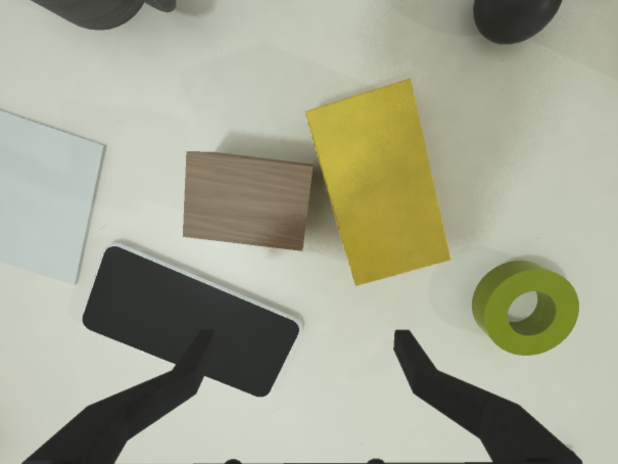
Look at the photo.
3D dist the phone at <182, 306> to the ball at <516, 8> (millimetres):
264
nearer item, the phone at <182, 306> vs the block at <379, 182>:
block
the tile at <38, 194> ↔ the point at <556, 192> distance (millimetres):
348
